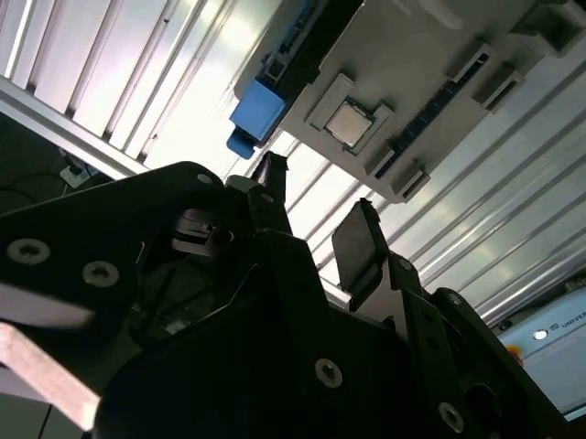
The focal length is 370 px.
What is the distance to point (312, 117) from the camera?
1.107 feet

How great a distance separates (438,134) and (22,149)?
1.457 meters

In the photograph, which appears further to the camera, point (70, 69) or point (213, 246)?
point (70, 69)

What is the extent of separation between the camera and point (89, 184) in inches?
52.04

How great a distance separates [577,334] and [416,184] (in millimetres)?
300

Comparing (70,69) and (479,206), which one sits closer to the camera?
(70,69)

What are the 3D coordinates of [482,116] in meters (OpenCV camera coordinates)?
(0.179, -0.095, 0.339)

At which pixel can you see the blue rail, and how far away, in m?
(257, 110), 0.194 m

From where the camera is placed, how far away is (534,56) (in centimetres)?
31.1

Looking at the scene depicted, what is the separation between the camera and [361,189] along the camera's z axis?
0.393 metres

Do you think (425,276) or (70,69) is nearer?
(70,69)

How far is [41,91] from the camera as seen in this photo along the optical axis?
0.353m

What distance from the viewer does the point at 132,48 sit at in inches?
13.00

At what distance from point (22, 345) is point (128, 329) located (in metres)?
0.016

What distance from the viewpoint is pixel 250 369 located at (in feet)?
0.219

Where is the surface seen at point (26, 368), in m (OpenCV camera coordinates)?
(-0.046, 0.026, 0.062)

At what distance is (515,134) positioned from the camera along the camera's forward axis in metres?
0.353
